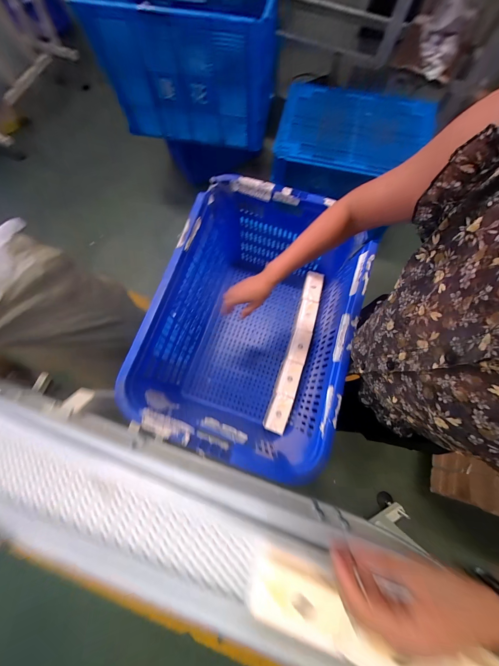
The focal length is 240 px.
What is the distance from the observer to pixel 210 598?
0.352 m

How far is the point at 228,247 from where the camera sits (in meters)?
0.956

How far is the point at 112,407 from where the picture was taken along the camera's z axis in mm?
630

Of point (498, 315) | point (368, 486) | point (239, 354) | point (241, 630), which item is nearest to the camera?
point (498, 315)

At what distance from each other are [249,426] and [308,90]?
1.717 metres

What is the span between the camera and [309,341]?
0.840 metres

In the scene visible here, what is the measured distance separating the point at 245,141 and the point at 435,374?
155.4 cm

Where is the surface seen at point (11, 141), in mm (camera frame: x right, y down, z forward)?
(-1611, -1296, 1609)

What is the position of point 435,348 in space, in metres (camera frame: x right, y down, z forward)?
(0.214, 0.017, 0.274)

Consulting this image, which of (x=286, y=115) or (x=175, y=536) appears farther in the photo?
(x=286, y=115)

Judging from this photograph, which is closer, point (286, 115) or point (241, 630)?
point (241, 630)

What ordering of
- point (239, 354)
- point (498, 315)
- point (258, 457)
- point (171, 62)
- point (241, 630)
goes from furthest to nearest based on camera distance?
point (171, 62)
point (239, 354)
point (258, 457)
point (241, 630)
point (498, 315)

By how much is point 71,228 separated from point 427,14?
2.556m

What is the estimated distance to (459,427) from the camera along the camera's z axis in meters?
0.262

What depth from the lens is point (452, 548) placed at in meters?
1.001

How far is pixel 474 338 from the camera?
227 mm

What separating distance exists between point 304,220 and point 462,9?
1384 mm

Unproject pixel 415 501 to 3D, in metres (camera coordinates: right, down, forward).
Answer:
(0.805, 0.817, 1.154)

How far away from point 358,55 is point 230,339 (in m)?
1.741

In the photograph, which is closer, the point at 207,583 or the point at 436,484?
the point at 207,583

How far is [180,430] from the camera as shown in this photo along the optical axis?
52.1 centimetres

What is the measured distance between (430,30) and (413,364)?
1797mm

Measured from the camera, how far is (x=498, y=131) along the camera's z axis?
19.5 cm
